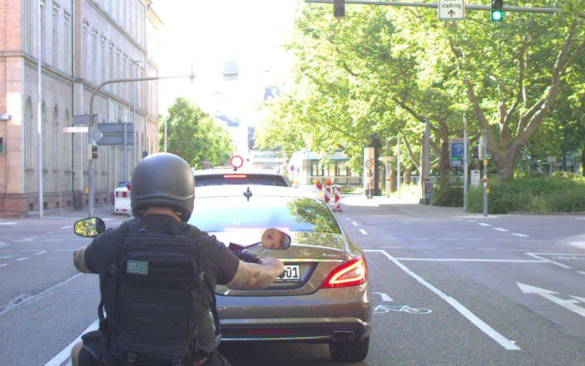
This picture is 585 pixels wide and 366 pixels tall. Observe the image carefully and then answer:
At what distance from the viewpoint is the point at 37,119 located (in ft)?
160

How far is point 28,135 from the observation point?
48.2 meters

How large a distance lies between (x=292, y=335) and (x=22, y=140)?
39.9m

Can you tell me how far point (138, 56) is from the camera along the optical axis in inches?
3124

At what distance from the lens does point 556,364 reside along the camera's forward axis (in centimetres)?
1097

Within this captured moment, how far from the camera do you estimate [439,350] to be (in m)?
11.6

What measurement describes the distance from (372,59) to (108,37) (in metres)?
17.3

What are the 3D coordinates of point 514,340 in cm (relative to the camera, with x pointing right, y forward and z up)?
(211, 1259, -148)

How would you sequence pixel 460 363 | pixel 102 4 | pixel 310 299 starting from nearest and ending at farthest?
1. pixel 310 299
2. pixel 460 363
3. pixel 102 4

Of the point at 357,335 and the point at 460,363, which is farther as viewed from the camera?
the point at 460,363

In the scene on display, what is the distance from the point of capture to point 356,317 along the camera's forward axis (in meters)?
9.71

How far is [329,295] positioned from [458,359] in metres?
1.97

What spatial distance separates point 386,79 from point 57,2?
22.1 metres

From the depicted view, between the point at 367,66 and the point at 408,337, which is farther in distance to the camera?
the point at 367,66

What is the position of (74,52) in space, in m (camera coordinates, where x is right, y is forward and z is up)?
(-9.47, 57.52, 5.60)

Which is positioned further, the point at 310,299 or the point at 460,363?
the point at 460,363

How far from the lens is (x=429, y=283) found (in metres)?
19.3

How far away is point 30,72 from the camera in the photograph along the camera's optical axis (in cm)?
4825

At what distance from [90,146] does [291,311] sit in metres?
52.0

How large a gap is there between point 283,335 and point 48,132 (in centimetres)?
4298

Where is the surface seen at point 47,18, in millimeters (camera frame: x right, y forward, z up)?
(-9484, 51406, 6323)

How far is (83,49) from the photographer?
6027 centimetres

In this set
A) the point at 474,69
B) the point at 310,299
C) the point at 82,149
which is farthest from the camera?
the point at 82,149
